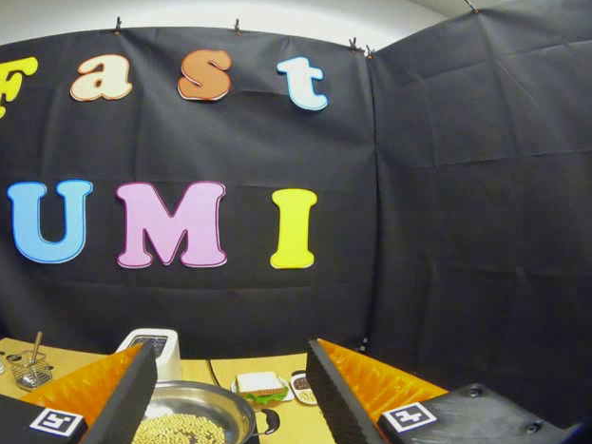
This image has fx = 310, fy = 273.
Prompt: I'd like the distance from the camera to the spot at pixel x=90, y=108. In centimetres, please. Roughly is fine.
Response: Approx. 81 cm.

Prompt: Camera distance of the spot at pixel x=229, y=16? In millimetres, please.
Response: Approx. 1067 mm.

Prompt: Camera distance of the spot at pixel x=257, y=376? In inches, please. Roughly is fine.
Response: Approx. 27 in.

